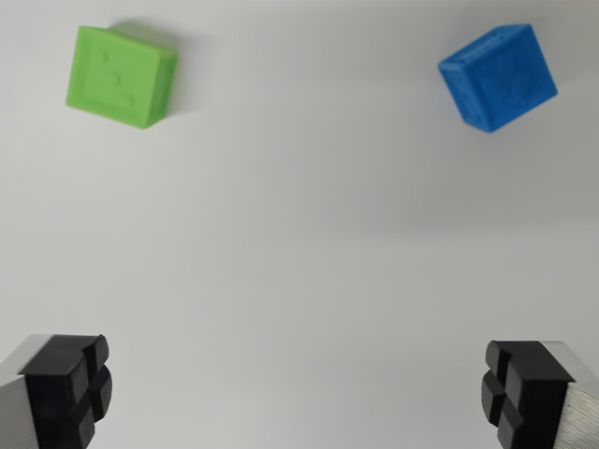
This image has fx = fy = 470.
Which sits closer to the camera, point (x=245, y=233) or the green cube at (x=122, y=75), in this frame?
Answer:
The green cube at (x=122, y=75)
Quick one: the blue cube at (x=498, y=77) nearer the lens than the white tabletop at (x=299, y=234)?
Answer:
Yes
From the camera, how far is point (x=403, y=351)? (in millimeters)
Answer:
465 millimetres
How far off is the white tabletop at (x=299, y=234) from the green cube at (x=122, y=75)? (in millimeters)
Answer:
188 millimetres
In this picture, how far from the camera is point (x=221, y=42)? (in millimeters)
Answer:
365 millimetres
